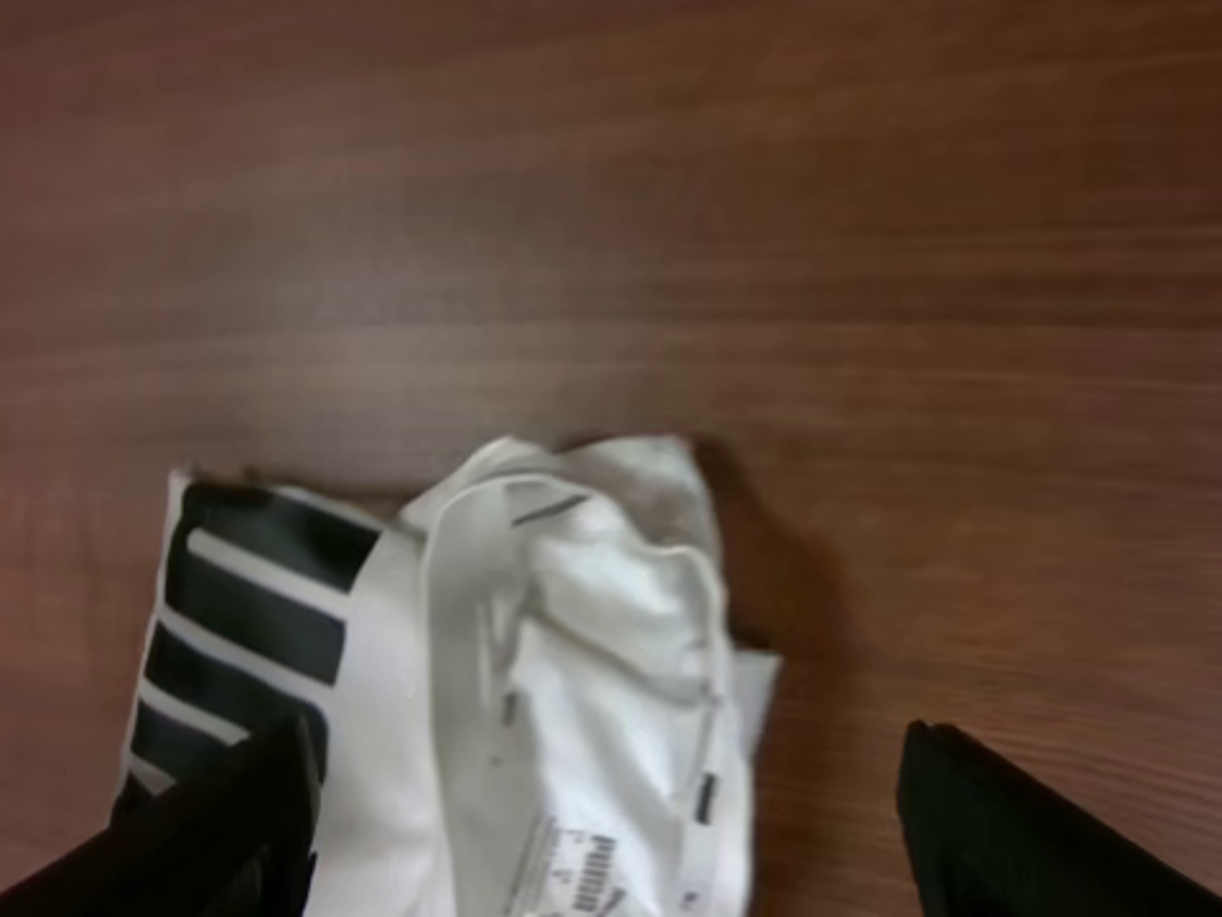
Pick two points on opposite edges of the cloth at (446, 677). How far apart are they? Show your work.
Actual size: about 21.2 cm
Edges: (141, 677), (772, 677)
Size in the image = 772 - 141 = 631 px
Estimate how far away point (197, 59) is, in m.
0.326
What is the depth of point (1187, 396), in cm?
20.9
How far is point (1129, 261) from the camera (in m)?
0.213
